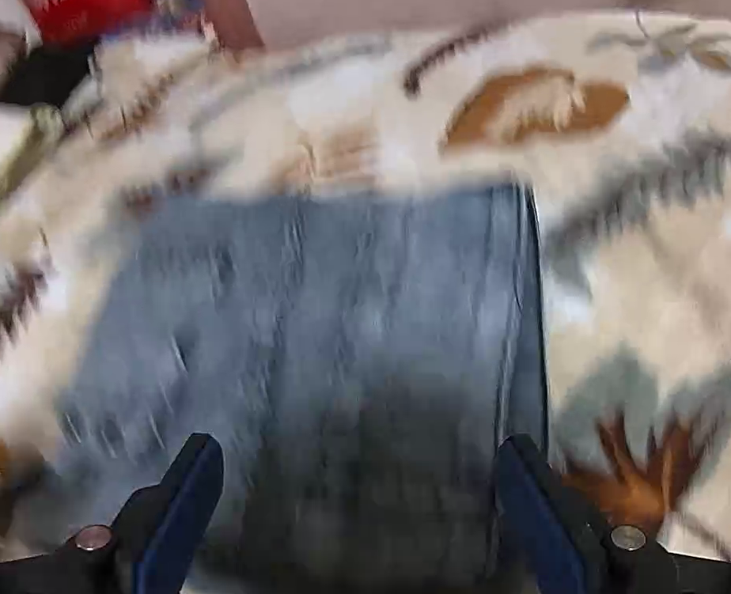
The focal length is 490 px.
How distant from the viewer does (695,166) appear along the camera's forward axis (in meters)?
0.24

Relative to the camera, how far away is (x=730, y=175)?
0.22 metres

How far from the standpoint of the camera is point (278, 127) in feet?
1.30

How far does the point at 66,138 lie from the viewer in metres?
0.55

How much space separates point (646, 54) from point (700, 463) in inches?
13.84

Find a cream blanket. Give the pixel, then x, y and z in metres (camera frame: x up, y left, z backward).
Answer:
(702,244), at (0.028, -0.172, -0.205)

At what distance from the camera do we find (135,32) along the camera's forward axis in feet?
2.03

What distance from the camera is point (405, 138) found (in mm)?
335

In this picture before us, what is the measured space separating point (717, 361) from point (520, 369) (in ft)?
0.30

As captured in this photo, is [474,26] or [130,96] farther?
[130,96]

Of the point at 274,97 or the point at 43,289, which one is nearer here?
the point at 43,289

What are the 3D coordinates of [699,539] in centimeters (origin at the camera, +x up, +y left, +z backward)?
(-8.5, -12.0, -12.7)

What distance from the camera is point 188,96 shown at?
1.725 feet

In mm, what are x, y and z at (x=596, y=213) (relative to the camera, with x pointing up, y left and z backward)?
(45, -125, -241)

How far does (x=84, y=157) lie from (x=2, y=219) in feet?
0.38

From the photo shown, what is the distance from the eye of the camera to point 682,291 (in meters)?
0.20

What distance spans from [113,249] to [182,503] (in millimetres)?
320

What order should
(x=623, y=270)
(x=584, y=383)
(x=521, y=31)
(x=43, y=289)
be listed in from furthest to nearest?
(x=521, y=31), (x=43, y=289), (x=623, y=270), (x=584, y=383)
